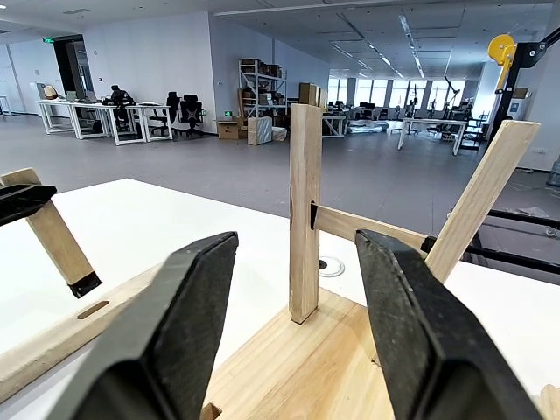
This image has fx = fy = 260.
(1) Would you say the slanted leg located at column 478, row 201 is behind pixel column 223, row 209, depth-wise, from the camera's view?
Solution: No.
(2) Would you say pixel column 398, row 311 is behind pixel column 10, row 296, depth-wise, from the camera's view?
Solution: No.
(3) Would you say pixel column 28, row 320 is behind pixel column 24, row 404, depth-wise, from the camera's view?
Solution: Yes.
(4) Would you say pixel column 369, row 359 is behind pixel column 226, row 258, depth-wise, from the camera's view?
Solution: Yes.
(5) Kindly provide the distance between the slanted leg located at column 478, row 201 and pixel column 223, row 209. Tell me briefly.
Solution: ~53.9cm
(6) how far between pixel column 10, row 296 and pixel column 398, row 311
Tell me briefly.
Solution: Roughly 49.5cm.
